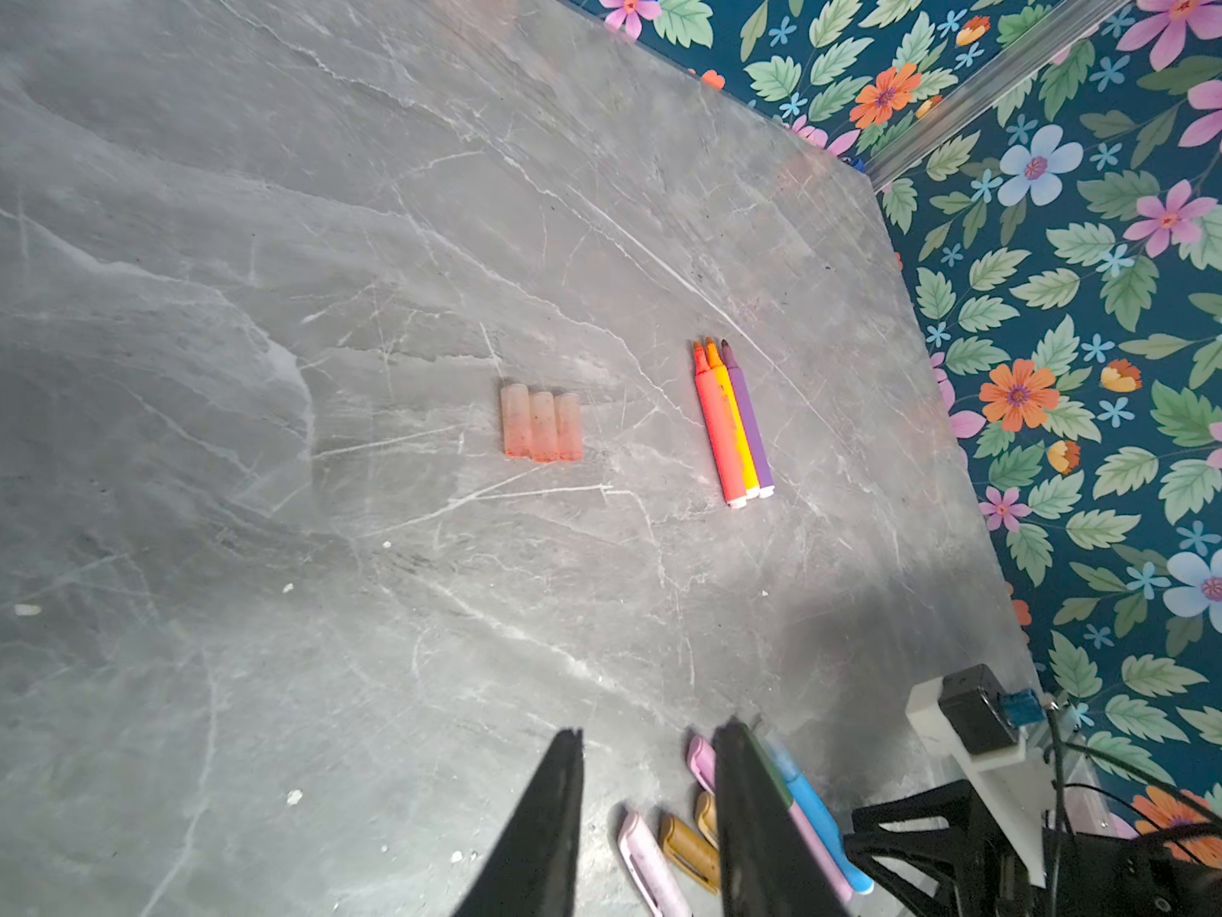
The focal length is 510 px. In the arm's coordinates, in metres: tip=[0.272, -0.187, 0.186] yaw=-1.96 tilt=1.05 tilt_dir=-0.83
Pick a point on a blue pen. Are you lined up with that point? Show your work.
Blue pen: at (798, 785)
Where the gripper would land, going straight down: (407, 739)
Offset right in the image ≈ 0.007 m
Offset up in the image ≈ -0.002 m
Image right, in the arm's axes = (cos(yaw), sin(yaw)) = (cos(-1.96), sin(-1.96)) = (-0.379, -0.925)
Image up, in the arm's axes = (-sin(yaw), cos(yaw)) = (0.925, -0.379)
Move = offset right × image right + offset up × image up = 0.007 × (-0.379, -0.925) + (-0.002) × (0.925, -0.379) = (-0.005, -0.006) m
Target = tip + move = (0.272, -0.187) + (-0.005, -0.006) = (0.267, -0.193) m
Length of the move = √((-0.005)² + (-0.006)²) = 0.008 m
Lined up (within 0.02 m)? 0.008 < 0.02, so yes
